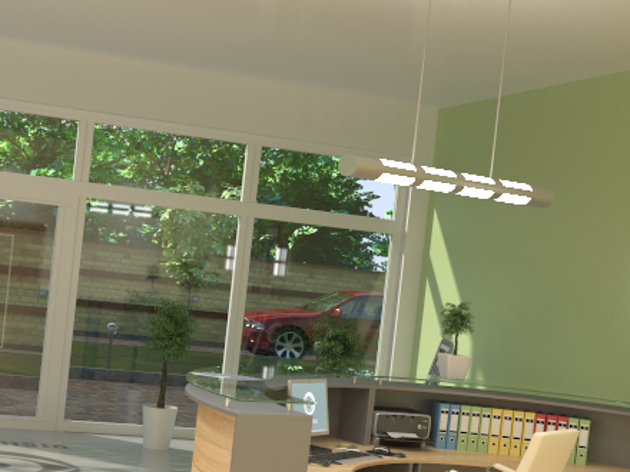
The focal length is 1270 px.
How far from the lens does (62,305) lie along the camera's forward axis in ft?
38.5

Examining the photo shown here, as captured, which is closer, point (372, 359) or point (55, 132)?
point (55, 132)

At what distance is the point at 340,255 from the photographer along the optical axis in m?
12.7

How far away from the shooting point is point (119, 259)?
1194 centimetres

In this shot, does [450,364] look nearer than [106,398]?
Yes

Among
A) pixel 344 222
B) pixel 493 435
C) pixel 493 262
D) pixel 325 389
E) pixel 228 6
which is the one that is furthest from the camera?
pixel 344 222

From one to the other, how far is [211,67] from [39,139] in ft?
5.62

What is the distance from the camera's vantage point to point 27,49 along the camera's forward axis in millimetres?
11513

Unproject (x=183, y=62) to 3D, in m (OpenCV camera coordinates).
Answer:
(-1.19, -1.57, 11.58)

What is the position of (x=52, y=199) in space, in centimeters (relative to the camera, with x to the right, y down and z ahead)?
(-243, -34, 1171)

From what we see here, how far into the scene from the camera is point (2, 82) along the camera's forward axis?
11.4 metres

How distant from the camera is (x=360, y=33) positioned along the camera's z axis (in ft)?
30.8

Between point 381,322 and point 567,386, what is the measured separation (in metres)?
3.15

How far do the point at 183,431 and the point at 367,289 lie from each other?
2.33m

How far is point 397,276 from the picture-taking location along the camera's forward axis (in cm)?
1286

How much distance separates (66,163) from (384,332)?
359 cm

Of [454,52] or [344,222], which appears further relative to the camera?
[344,222]

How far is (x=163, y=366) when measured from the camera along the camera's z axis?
37.4 feet

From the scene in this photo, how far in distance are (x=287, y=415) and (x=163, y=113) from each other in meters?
6.78

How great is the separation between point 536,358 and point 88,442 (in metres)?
4.01

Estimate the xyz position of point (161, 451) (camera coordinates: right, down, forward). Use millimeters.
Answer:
(-1369, 1916, 11185)

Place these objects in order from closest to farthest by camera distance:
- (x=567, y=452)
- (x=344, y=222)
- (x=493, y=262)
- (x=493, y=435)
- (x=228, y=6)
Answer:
(x=567, y=452) → (x=493, y=435) → (x=228, y=6) → (x=493, y=262) → (x=344, y=222)

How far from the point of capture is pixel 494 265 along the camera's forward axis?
37.3ft
